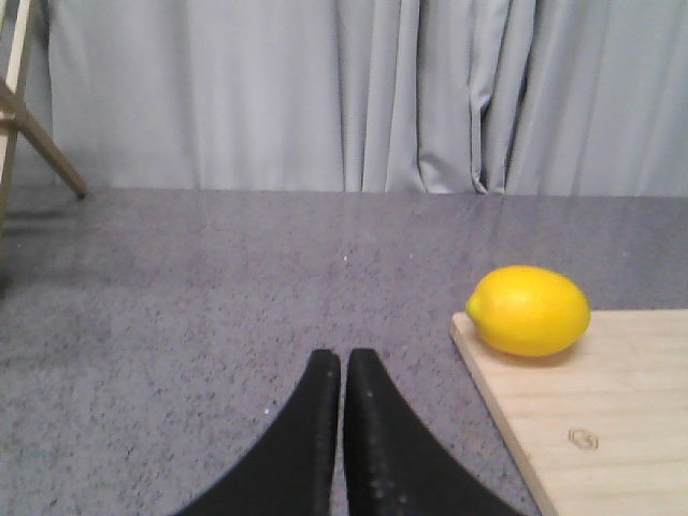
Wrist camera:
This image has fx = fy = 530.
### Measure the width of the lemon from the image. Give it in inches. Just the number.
3.3

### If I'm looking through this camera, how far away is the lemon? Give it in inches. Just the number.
14.2

